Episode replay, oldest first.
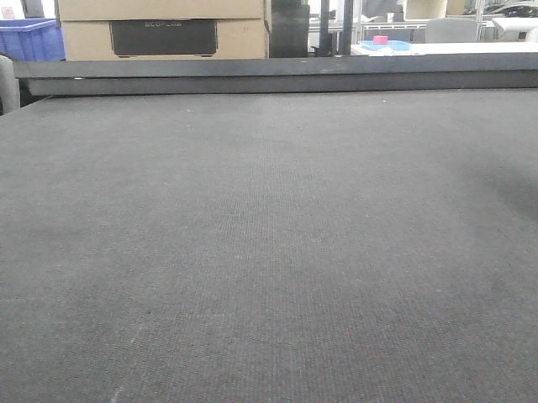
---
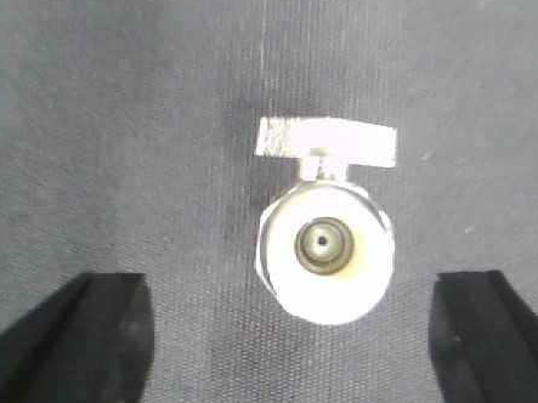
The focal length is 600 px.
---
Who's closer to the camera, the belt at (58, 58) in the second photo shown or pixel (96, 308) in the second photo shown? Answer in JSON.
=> {"estimate": "pixel (96, 308) in the second photo shown"}
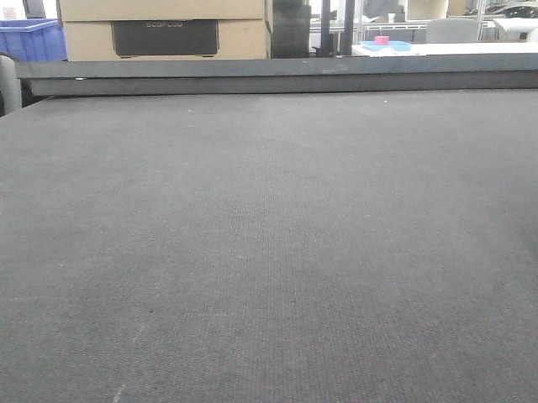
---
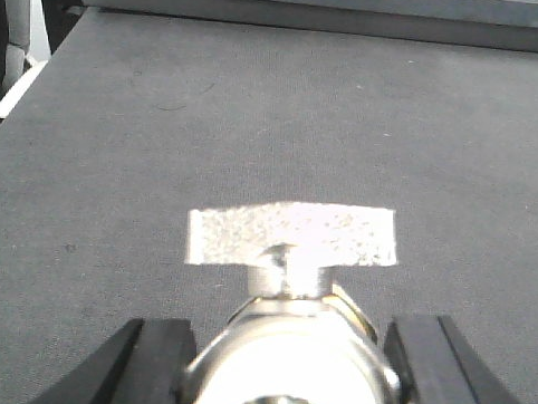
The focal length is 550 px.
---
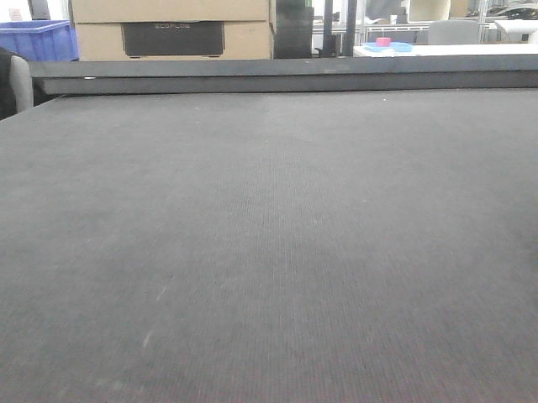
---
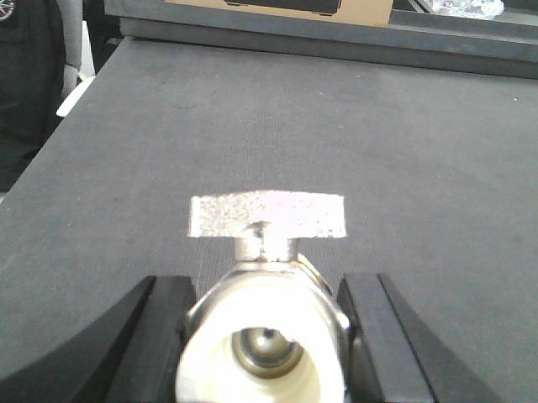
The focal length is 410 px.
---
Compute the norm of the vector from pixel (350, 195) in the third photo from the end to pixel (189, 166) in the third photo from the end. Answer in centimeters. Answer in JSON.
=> {"estimate_cm": 17}
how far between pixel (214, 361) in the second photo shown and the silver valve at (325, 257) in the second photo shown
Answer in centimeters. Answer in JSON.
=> {"estimate_cm": 10}
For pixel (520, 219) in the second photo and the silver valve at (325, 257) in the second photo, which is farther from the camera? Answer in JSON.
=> {"estimate": "pixel (520, 219) in the second photo"}
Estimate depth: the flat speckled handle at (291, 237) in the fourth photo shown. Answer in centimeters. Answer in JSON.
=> {"estimate_cm": 13}
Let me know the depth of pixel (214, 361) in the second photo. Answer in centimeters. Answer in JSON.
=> {"estimate_cm": 27}
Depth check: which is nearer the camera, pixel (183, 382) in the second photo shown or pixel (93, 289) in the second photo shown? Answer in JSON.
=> {"estimate": "pixel (93, 289) in the second photo shown"}
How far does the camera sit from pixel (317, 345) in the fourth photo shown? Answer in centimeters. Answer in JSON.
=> {"estimate_cm": 10}
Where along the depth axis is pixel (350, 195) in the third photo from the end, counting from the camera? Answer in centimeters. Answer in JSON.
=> {"estimate_cm": 56}
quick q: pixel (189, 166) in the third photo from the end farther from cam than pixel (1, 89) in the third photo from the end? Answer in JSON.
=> {"estimate": false}
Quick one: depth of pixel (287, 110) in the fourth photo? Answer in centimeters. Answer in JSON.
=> {"estimate_cm": 68}
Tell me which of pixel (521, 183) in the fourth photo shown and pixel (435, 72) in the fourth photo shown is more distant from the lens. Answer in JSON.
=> {"estimate": "pixel (435, 72) in the fourth photo shown"}
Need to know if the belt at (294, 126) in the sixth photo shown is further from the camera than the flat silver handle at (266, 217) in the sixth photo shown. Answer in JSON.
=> {"estimate": true}
